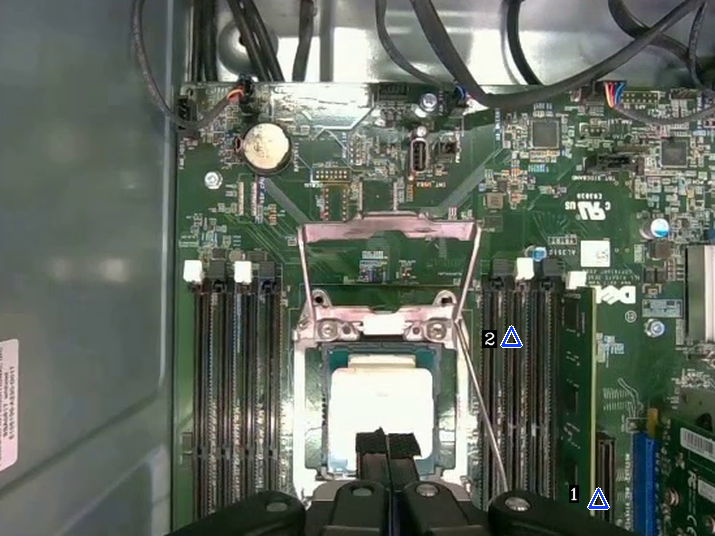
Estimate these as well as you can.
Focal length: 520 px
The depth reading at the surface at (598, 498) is 223 millimetres.
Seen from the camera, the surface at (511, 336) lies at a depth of 227 millimetres.
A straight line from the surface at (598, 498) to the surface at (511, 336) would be 79 millimetres long.
